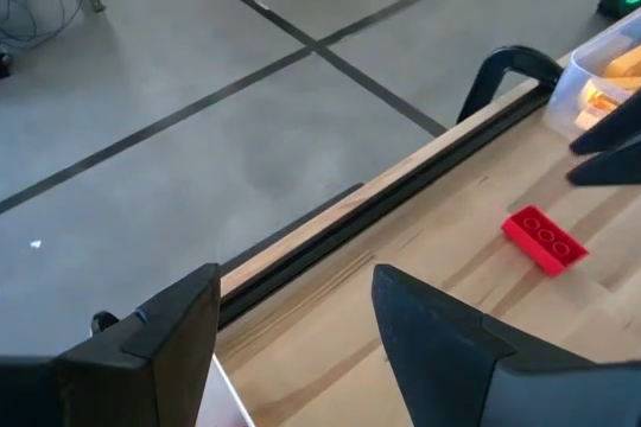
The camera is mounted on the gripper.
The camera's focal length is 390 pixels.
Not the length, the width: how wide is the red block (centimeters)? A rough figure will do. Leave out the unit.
4
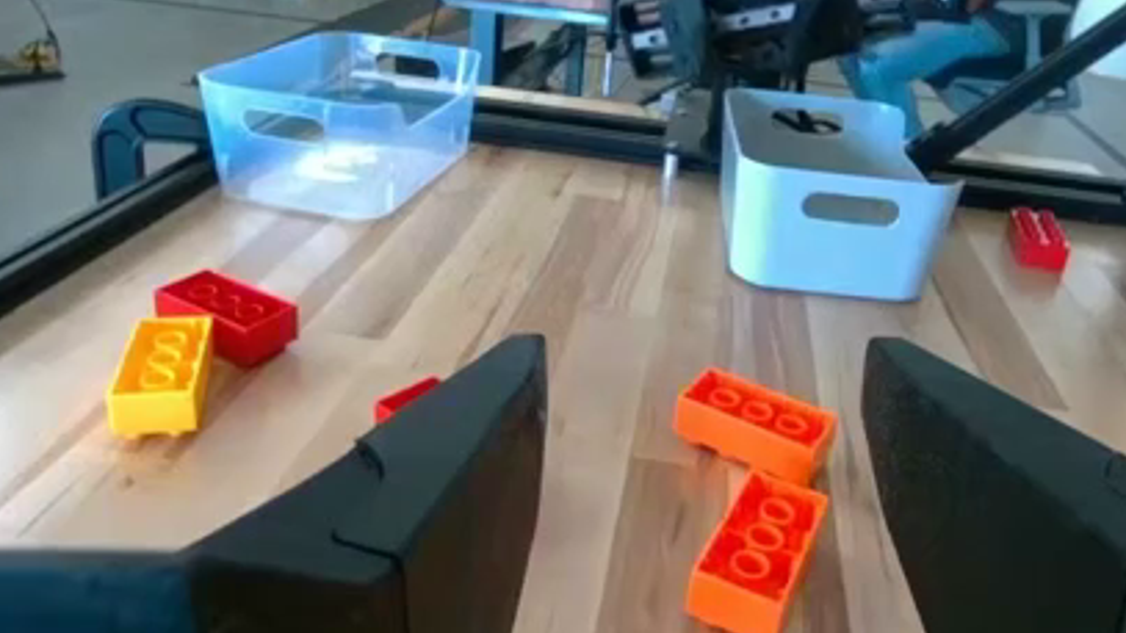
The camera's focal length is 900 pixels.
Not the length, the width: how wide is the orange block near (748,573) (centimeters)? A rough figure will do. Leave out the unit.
3
